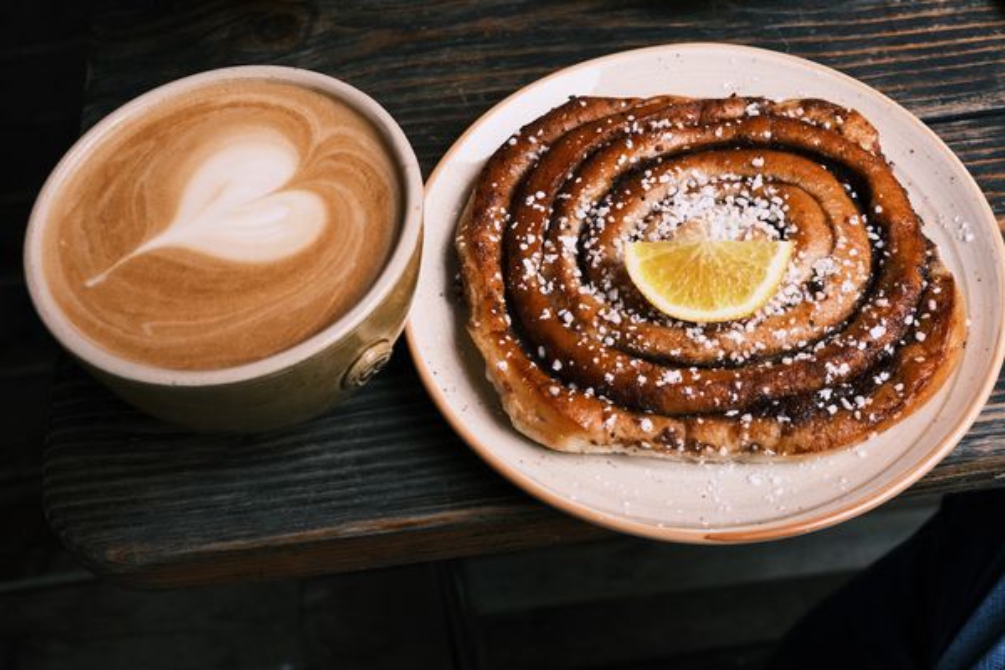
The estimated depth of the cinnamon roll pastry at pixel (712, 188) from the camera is 0.518 meters.
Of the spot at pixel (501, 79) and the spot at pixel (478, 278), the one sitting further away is the spot at pixel (501, 79).
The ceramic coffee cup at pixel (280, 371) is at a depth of 0.438 meters.
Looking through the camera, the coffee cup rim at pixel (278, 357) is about 0.438 meters away.
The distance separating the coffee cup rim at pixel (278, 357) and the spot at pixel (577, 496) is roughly 0.093 meters.
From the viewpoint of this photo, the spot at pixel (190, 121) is 0.486 meters away.
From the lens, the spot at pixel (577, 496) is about 0.467 meters away.
